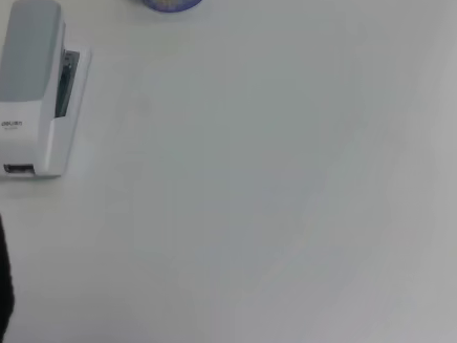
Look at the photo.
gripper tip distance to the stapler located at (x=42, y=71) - 39 cm
